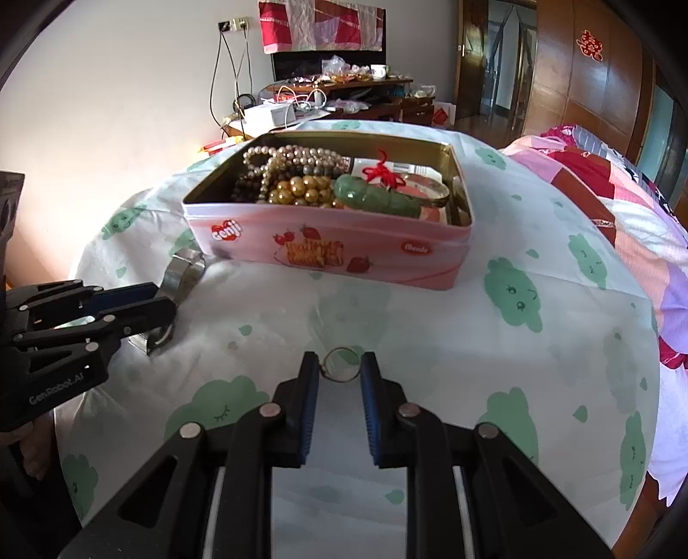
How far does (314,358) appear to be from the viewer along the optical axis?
0.365ft

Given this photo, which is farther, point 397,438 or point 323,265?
point 323,265

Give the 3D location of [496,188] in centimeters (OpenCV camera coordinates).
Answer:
(17.2, -11.2, 22.9)

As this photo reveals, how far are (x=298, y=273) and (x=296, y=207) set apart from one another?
47 millimetres

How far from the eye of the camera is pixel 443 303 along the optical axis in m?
0.15

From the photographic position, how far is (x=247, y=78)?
1.01m

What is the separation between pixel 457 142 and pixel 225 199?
30.9 cm

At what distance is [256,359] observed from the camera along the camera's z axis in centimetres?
13.4

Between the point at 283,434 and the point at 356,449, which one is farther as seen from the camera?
the point at 356,449

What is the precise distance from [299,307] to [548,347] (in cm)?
15.8

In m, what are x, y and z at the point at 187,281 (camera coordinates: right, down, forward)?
(-0.103, -0.008, 0.162)

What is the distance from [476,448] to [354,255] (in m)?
0.12

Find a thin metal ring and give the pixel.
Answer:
(341, 364)

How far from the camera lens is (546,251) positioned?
0.558 feet

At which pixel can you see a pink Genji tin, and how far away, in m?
(327, 254), 0.157 m

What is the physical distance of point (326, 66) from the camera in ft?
3.44

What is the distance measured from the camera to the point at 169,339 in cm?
14.1

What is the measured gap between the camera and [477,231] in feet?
0.62

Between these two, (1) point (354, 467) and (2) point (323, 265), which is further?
(2) point (323, 265)
